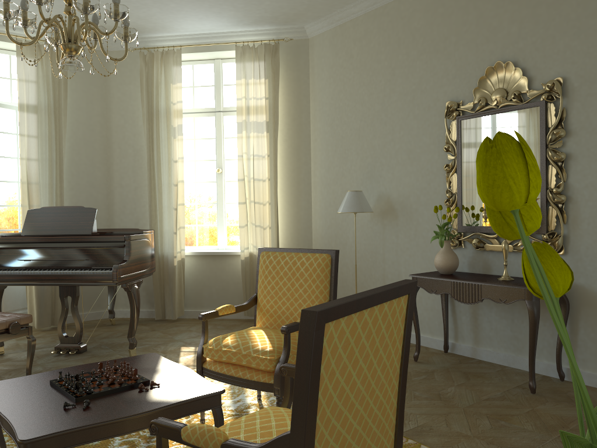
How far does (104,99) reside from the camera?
676 centimetres

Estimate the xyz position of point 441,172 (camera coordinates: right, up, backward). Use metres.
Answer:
(1.35, 0.49, -4.89)

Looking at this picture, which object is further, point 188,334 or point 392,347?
point 188,334

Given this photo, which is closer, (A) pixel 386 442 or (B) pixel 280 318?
(A) pixel 386 442

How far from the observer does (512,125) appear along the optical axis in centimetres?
426

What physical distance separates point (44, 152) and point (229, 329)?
306 centimetres

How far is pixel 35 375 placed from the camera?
273cm

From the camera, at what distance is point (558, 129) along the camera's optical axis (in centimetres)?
395

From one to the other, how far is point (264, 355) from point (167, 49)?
5.00m

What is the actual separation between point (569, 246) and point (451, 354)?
4.84 feet

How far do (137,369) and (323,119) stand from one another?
4282mm

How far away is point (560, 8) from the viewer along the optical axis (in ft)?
13.0

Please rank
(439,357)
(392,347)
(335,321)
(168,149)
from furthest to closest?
(168,149)
(439,357)
(392,347)
(335,321)

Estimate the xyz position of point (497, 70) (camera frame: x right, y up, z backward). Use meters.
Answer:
(1.69, 1.30, -4.39)

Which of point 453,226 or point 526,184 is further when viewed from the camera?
point 453,226

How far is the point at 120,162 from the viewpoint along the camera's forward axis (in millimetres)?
6764

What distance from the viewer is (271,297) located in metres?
3.55

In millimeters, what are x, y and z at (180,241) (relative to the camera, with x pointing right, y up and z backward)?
(-1484, -224, -6501)

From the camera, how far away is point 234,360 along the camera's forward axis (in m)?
3.04

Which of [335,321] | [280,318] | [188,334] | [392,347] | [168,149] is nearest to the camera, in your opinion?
[335,321]

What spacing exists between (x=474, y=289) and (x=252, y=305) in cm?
175

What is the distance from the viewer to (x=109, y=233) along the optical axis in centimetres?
503

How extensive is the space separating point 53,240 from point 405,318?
4.03 m
